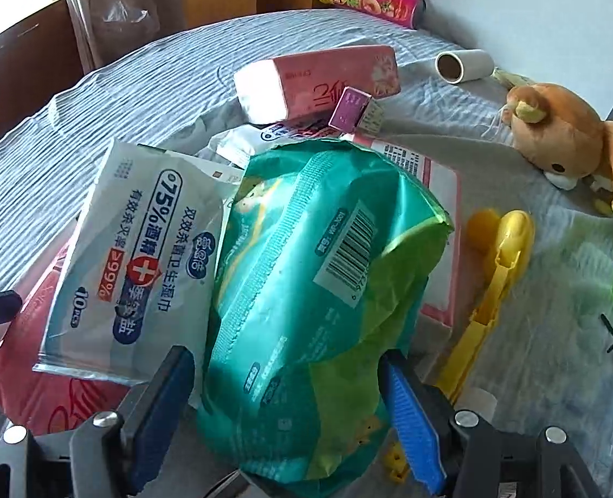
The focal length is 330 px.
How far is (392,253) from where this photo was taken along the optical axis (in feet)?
0.361

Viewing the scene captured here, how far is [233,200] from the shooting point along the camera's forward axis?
0.144 meters

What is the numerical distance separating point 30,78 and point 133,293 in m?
1.418

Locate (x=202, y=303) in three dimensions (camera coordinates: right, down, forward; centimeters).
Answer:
(-4.1, 2.1, 12.6)

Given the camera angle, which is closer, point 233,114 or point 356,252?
point 356,252

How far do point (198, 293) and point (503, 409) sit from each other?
188 millimetres

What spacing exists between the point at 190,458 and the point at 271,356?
97mm

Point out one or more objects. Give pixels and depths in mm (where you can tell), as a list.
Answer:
- brown plush (576, 138)
- teal-green wipes bag (316, 301): 104 mm

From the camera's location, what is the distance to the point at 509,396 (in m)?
0.167

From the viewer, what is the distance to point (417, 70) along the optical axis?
1.242 ft

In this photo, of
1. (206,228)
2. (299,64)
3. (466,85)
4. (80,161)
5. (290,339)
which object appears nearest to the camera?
(290,339)

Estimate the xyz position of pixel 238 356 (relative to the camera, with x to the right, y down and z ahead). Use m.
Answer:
(-0.023, 0.036, 0.108)

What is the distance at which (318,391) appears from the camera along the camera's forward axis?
105mm

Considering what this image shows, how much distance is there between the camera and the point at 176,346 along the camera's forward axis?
0.346 feet

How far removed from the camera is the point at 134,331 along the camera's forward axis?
113mm

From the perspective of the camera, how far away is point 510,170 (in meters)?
0.286

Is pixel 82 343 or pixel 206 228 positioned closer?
pixel 82 343

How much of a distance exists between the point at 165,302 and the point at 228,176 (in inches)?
2.96
